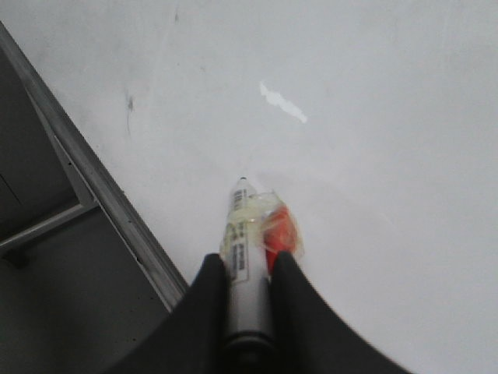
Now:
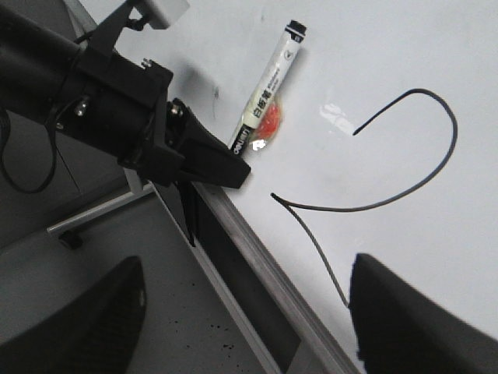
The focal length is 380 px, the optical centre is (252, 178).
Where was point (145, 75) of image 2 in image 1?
moved
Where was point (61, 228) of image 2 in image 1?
[5, 247]
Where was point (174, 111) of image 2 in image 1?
moved
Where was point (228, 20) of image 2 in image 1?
[140, 20]
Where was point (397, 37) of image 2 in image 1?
[318, 39]
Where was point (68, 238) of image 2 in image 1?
[12, 258]
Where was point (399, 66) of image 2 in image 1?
[322, 72]
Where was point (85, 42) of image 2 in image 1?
moved
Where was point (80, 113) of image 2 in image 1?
moved
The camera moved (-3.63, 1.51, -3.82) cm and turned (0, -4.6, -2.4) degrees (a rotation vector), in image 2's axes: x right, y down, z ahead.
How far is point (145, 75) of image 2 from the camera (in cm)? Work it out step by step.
In image 1: it moved, so can't triangulate
Depth ≈ 24.0 cm
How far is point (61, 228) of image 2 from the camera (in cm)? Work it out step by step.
In image 1: (5, 247)
Lens distortion: small
With the camera's turn undone = (5, 247) rotated by (0, 4.6, 2.4) degrees = (44, 234)
Disparity in x = 44 − 61 = -17 px
Pixels from centre = 44 − 252 = -208 px
Depth = (focal length × move right − pixels from centre × move ahead) / disparity = (380 × (-3.63) − (-208) × (-3.82)) / (-17) = (-1379.4 − 794.56) / (-17) = -2173.96 / (-17) = 127.9 cm
